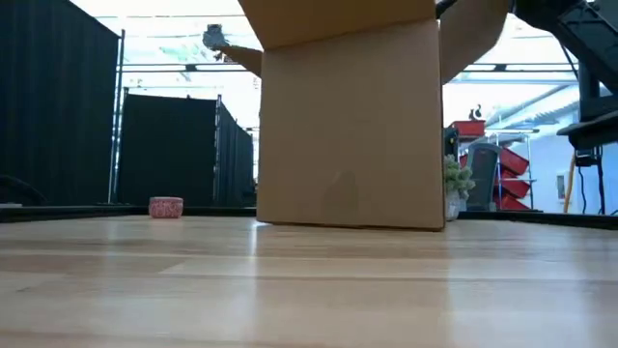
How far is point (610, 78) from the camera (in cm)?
41.0
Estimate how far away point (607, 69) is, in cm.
40.3
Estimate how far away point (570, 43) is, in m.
0.439
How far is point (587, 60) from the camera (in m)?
0.429
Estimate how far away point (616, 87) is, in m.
0.411
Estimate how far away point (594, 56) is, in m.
0.411
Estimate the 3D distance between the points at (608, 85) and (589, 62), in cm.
4.0
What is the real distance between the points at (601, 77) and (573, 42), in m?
0.061
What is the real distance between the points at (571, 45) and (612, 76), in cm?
7.0
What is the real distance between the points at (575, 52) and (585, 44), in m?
0.030
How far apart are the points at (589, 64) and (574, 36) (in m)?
0.046
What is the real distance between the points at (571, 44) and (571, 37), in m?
0.016
